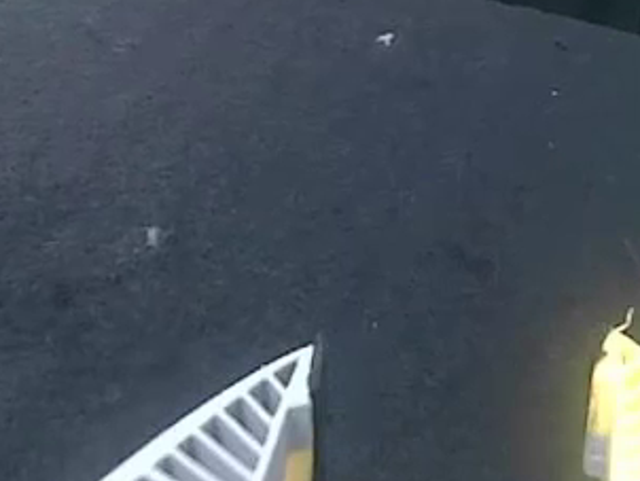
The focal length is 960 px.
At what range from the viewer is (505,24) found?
17.09 inches

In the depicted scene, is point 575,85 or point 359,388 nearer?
point 359,388

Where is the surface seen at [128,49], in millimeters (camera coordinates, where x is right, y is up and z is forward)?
(-79, 79, 407)

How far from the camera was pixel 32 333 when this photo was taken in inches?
11.50

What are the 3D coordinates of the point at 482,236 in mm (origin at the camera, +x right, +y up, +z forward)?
(55, 1, 326)

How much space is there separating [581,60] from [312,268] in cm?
17.7

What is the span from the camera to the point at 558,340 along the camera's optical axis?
293mm

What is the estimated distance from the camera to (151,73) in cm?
39.5

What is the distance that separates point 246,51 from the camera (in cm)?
40.9

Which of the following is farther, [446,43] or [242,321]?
[446,43]

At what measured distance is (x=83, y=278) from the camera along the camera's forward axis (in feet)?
1.012

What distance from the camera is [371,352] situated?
0.945ft

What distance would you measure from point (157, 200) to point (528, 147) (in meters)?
0.140

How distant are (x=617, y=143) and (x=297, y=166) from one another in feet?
0.414

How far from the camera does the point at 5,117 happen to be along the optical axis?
370 mm

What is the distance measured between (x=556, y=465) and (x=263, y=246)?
4.65 inches

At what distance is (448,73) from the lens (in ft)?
1.320

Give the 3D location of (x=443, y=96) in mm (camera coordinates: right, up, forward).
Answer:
(50, 59, 388)

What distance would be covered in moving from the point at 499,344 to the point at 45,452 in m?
0.130

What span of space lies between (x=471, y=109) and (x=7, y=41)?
0.192m

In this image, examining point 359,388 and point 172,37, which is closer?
point 359,388
